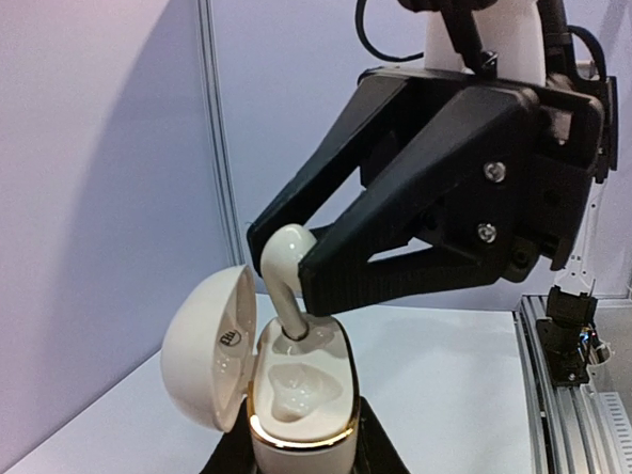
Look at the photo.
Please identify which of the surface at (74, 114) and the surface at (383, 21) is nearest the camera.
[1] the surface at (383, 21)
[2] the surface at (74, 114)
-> 2
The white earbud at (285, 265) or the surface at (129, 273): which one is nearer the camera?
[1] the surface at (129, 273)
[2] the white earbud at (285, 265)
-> 2
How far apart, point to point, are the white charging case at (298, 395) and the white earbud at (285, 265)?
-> 3.2 cm
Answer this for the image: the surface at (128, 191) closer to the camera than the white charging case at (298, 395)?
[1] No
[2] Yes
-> 1
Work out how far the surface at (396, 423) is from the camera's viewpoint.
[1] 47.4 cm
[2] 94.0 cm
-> 1
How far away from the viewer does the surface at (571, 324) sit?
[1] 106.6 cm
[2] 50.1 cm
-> 2
